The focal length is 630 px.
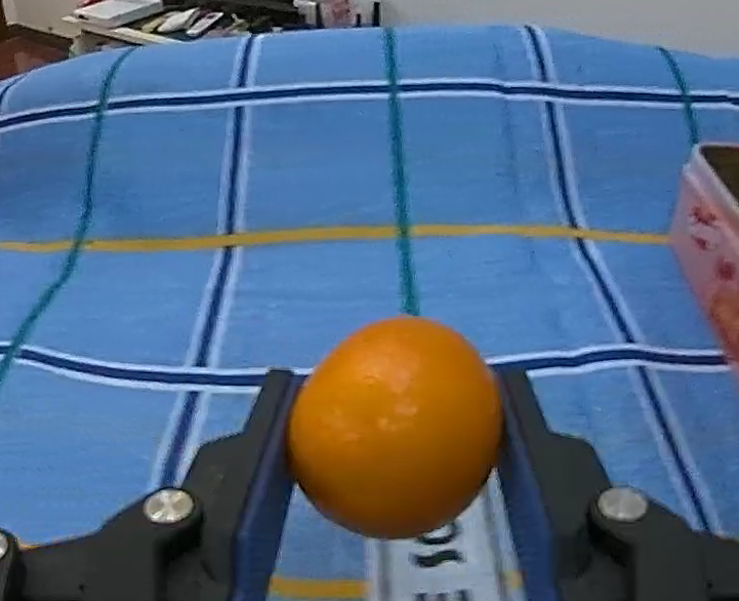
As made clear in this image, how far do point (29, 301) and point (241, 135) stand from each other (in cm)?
13.0

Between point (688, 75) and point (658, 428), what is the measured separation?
0.212 metres

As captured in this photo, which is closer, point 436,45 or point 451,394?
point 451,394

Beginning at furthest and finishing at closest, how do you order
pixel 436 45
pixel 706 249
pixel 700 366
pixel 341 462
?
pixel 436 45
pixel 706 249
pixel 700 366
pixel 341 462

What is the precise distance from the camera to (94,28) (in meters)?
1.950

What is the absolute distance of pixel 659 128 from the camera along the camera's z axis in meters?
0.290

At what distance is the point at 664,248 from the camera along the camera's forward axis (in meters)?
0.268

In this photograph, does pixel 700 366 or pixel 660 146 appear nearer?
pixel 700 366

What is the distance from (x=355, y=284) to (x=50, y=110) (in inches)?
8.18

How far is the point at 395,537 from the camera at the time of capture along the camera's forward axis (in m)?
0.099

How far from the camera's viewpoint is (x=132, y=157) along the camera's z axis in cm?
29.7

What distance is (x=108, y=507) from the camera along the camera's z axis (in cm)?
17.5

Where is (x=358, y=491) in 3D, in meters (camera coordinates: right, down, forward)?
(-0.002, 0.030, 0.095)

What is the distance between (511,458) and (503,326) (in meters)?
0.137

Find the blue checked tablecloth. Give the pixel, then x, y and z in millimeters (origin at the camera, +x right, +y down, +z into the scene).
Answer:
[107, 309], at (-111, 6, 248)

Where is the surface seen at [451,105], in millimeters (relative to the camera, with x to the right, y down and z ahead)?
(41, -96, 298)

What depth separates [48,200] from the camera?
0.981ft

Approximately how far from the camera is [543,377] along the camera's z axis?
211 mm
